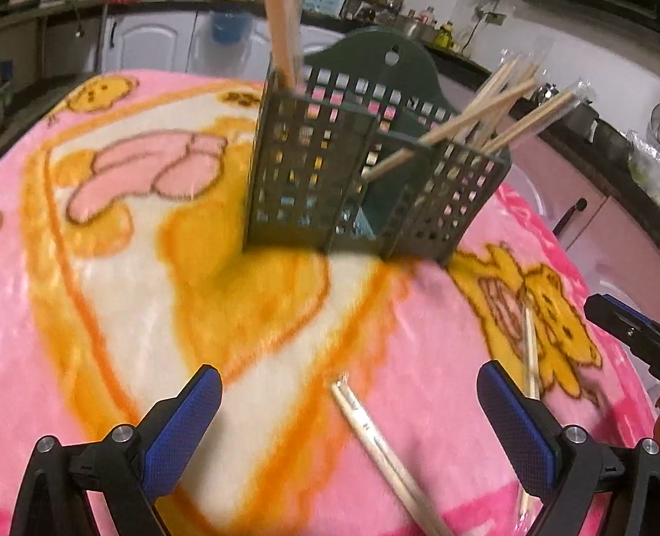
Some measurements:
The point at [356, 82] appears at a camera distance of 0.208 m.
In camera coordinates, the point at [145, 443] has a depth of 0.062 m.
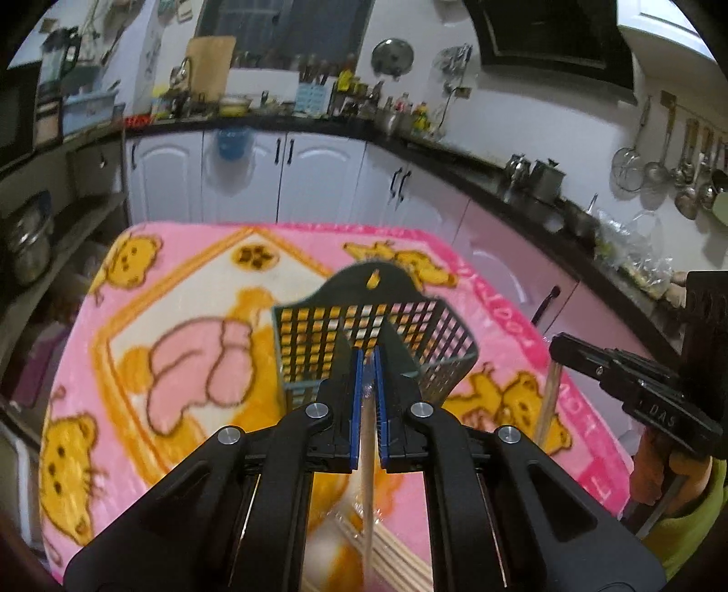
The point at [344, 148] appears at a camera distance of 1.289 m.
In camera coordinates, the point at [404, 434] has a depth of 0.073 m.
